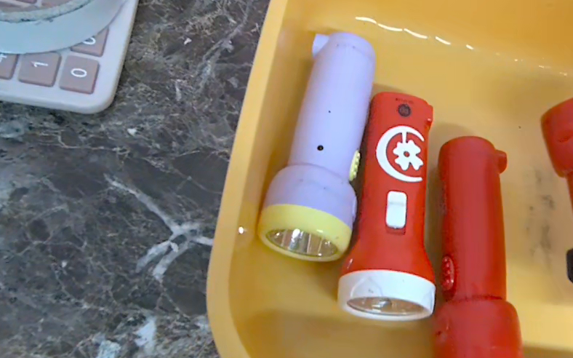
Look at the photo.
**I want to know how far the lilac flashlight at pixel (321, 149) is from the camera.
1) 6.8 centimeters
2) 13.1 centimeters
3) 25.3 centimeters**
3

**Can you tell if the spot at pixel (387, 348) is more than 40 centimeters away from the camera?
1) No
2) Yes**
1

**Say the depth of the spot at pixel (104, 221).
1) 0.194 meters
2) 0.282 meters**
2

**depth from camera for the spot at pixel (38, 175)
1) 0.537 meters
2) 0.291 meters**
2

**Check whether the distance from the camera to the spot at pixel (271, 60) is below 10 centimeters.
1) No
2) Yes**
1

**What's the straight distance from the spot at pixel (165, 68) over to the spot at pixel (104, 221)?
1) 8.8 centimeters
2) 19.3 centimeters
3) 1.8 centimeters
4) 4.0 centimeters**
1

